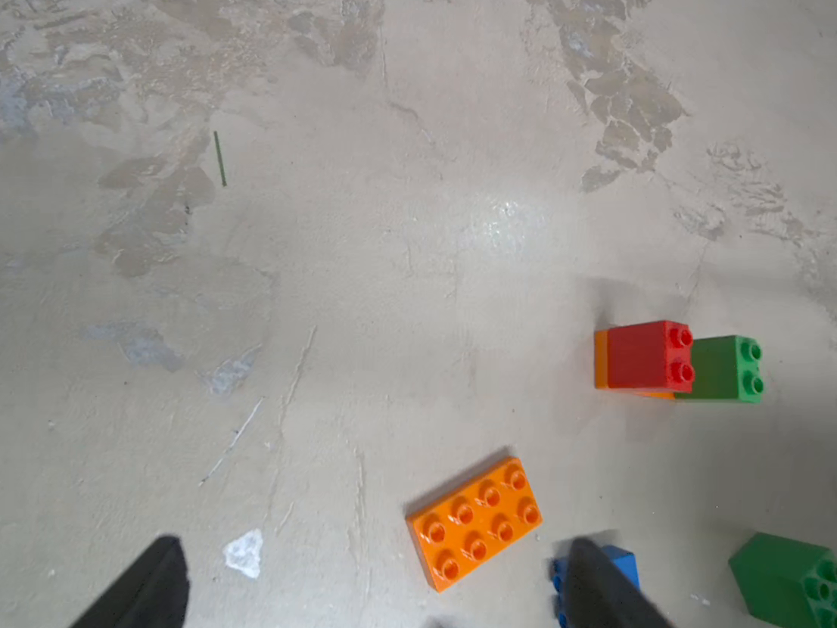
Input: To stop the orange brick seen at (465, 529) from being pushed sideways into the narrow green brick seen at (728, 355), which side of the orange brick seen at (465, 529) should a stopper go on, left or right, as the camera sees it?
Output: right
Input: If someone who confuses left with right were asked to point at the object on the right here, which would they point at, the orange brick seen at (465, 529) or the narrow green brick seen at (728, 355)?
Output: the orange brick
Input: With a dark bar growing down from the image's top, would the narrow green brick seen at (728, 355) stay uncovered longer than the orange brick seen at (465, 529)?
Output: no
